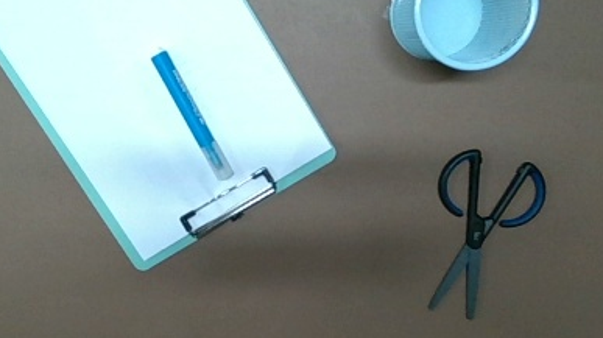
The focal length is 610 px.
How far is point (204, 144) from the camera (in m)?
0.547
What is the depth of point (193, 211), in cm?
56.9
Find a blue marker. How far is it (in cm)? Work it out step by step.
Position in the image: (162, 61)
Opposite edges: (157, 53), (227, 178)
Size in pixels = sqrt((227 - 157)^2 + (178 - 53)^2) = 143 px
Actual size: about 13.0 cm
Distance = focal length * actual size / size in pixels = 610 * 13.0 / 143 = 55.5 cm
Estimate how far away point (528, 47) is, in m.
0.533
